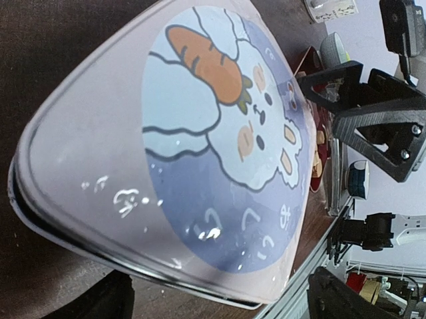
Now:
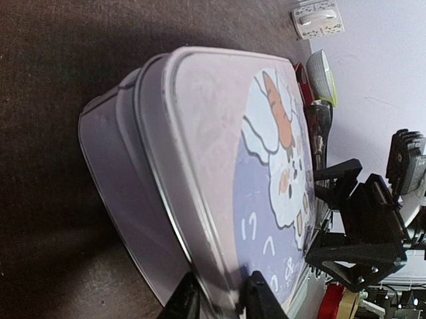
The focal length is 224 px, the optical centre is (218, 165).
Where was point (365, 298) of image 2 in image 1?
[388, 288]
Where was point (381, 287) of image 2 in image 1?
[402, 278]
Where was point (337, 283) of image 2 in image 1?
[358, 272]
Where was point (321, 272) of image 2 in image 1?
[341, 259]
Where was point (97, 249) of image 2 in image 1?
hidden
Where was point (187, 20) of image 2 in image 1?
hidden
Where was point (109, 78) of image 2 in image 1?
hidden
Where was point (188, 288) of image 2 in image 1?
on the gripper
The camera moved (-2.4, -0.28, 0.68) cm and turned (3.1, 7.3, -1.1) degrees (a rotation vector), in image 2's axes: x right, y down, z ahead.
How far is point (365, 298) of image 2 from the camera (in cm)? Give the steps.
Same point in image 1: (388, 288)
Lens distortion: too large to triangulate
Depth by eye ≈ 93.0 cm
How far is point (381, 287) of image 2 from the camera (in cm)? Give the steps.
Same point in image 1: (402, 278)
Lens distortion: too large to triangulate
Depth by eye ≈ 56.7 cm
